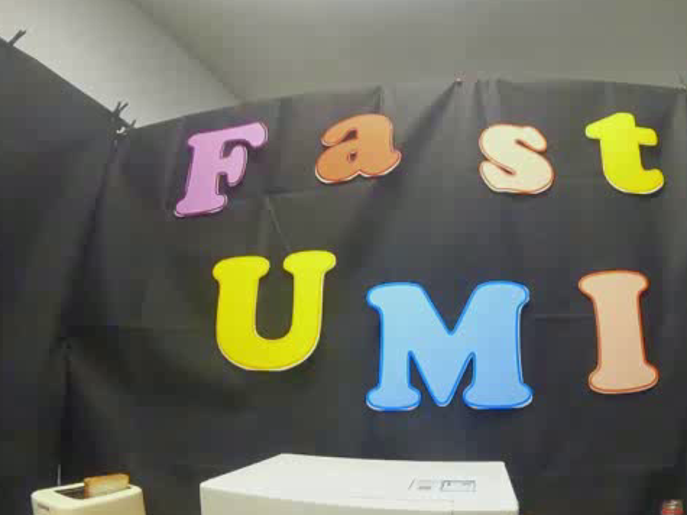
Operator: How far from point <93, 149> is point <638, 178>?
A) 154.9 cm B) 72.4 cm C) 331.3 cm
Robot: A
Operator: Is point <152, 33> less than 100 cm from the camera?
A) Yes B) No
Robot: B
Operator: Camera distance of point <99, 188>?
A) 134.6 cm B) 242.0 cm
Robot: A
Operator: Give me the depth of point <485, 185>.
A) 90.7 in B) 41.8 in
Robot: B
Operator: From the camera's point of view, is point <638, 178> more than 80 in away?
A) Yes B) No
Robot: B
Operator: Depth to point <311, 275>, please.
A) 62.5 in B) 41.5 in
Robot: B
